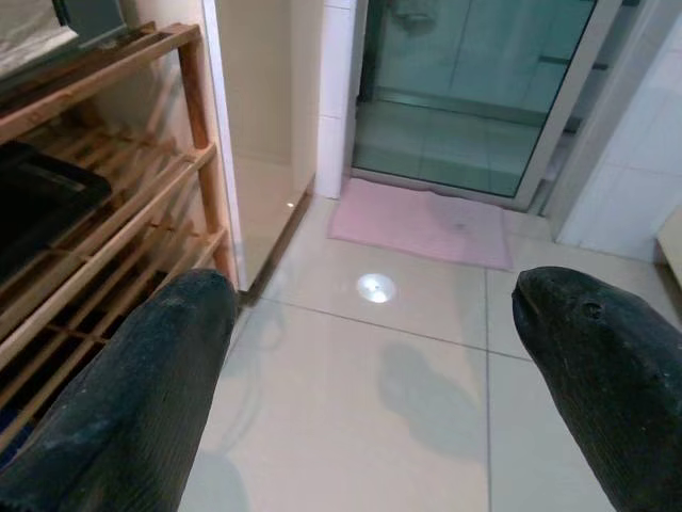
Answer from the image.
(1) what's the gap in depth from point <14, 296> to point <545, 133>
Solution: 0.714 m, approximately.
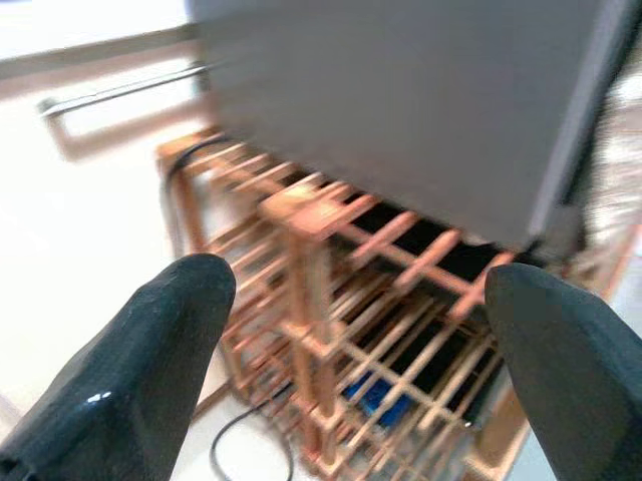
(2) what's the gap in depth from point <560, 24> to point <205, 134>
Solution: 0.319 m, approximately.
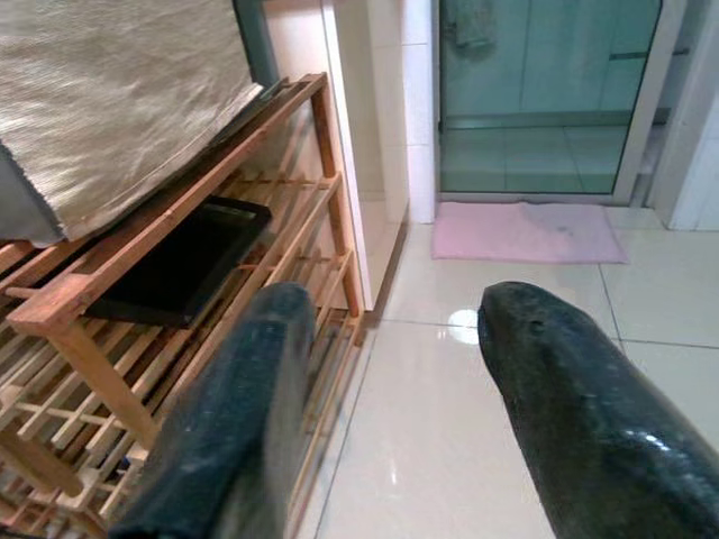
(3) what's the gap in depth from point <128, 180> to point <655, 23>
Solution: 0.739 m, approximately.
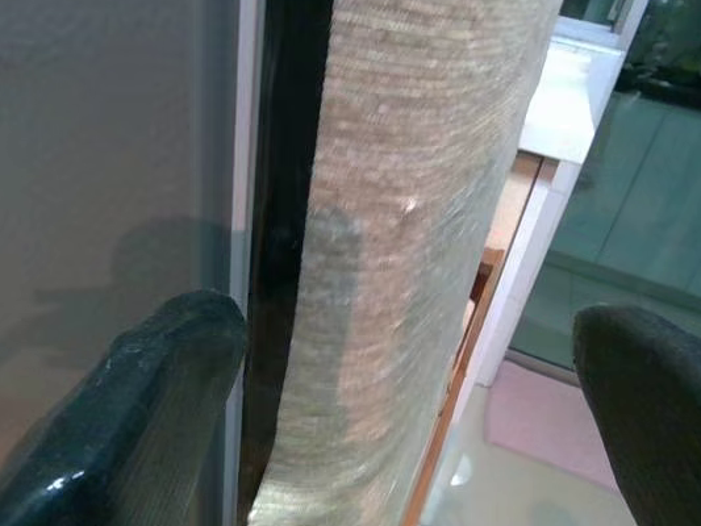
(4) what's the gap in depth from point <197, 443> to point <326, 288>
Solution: 0.032 m, approximately.
